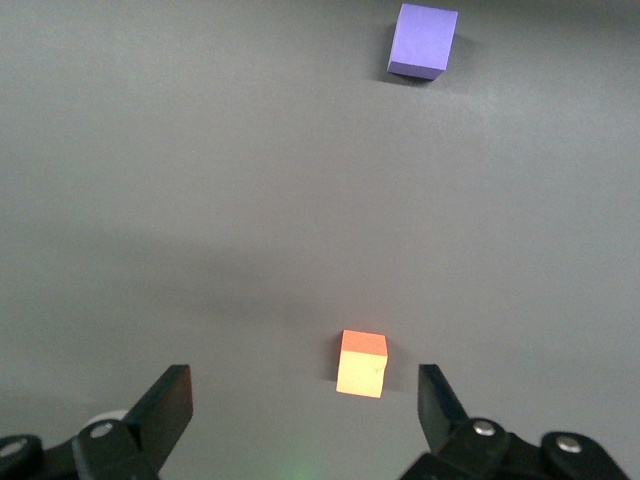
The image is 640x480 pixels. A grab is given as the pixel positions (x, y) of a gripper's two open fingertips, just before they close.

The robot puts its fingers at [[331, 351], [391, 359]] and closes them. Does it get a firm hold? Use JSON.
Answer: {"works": true}

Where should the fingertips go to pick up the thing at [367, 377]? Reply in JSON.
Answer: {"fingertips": [[332, 357], [389, 366]]}

